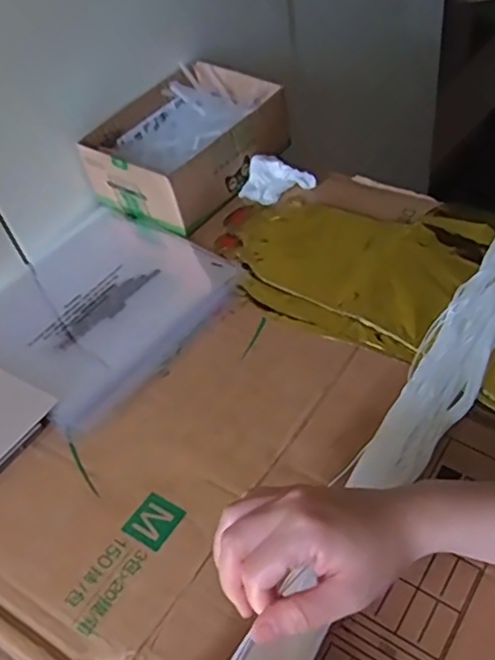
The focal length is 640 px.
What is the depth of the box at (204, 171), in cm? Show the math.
Endpoints: (109, 207), (267, 80)
Physical size ≈ 20.9 cm
Size in pixels = √((267 - 109)² + (207 - 80)²) = 203 px
Depth = focal length × physical size / size in pixels = 640 × 20.9 / 203 = 65.9 cm
